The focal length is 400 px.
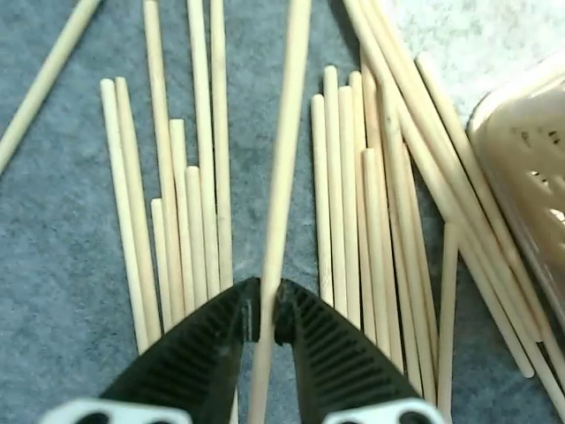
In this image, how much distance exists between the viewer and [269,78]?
0.162 m

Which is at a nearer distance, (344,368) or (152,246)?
(344,368)

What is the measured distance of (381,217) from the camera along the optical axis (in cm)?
17.0

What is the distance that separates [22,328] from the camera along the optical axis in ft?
0.594

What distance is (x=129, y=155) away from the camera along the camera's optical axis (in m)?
0.161

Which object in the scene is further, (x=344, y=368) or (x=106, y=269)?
(x=106, y=269)

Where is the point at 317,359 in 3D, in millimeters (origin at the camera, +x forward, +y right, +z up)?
(92, 6, -34)

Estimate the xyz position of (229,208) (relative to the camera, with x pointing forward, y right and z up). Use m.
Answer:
(0.170, -0.027, 0.002)

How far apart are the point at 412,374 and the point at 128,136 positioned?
16.3 centimetres

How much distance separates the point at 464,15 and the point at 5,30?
0.182 meters

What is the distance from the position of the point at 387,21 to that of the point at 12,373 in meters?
0.226

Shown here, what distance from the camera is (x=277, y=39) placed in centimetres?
15.9

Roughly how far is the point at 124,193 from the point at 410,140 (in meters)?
0.119

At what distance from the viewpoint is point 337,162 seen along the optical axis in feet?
0.541

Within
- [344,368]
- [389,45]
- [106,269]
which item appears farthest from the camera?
[106,269]

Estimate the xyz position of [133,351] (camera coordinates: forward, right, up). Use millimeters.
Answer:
(184, -73, -64)

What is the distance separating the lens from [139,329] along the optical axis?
0.176 metres

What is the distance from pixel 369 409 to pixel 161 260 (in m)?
0.120

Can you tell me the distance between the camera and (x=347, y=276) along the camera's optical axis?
0.178 m

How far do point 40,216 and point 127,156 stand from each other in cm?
4.9

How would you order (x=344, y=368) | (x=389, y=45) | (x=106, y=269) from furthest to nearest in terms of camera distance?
1. (x=106, y=269)
2. (x=389, y=45)
3. (x=344, y=368)

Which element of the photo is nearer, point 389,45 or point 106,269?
point 389,45

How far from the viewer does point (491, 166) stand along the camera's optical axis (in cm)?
16.3
